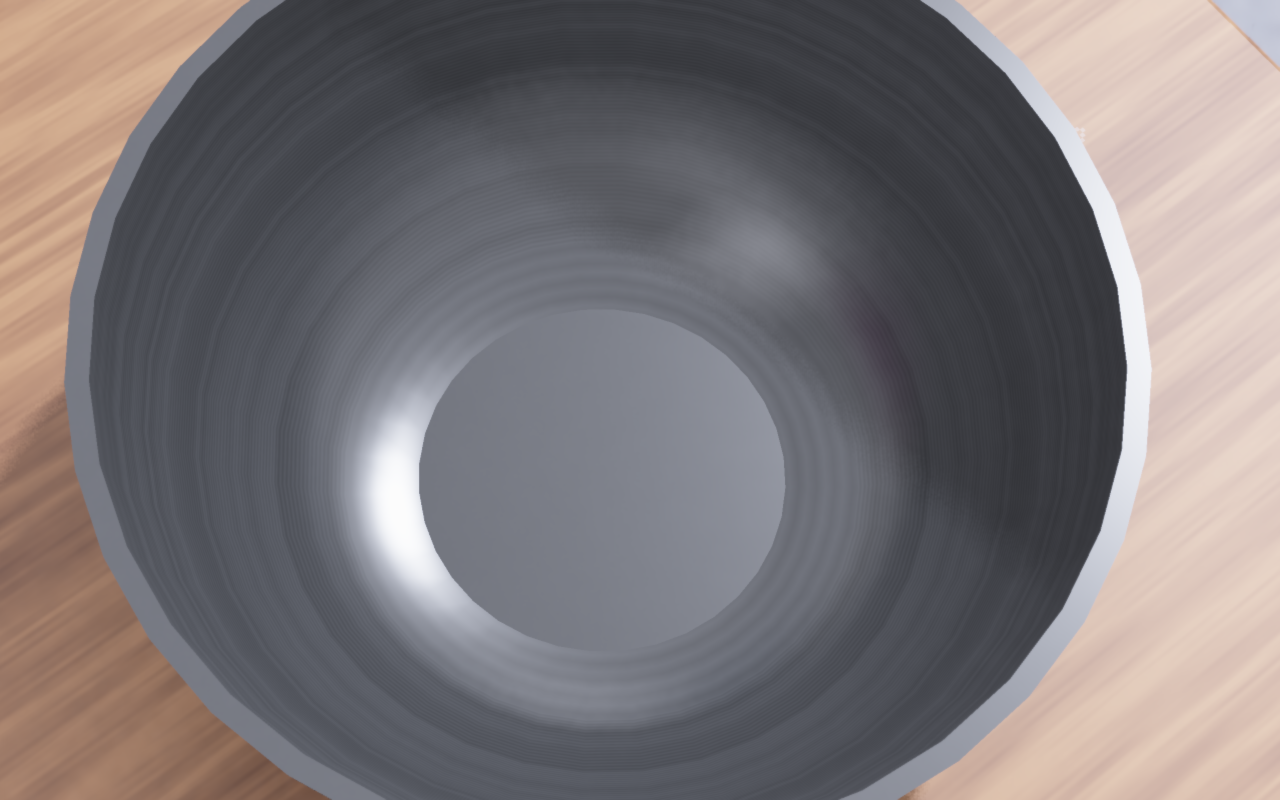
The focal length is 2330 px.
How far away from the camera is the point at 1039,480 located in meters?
0.310

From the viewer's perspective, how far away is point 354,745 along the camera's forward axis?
0.296 metres

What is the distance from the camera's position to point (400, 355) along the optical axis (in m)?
0.341

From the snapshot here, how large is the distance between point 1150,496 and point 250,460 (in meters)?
0.131

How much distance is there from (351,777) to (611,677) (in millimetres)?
53

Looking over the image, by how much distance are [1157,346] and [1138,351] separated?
2.43 inches

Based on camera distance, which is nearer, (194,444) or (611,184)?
(194,444)

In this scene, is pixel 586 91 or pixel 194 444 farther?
pixel 586 91

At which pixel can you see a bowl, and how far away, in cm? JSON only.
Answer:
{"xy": [608, 392], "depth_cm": 34.2}

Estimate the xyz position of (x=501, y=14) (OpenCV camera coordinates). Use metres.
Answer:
(-0.020, -0.055, 0.331)

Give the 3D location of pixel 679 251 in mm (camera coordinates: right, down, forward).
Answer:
(6, -22, 349)

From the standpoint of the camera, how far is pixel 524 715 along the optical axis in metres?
0.319

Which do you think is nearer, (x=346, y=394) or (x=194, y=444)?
(x=194, y=444)

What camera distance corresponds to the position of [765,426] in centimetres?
34.0

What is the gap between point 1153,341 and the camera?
35.3 centimetres

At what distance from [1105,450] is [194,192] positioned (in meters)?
0.125

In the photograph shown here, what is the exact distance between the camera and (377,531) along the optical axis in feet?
1.084

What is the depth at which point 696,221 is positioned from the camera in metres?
0.347
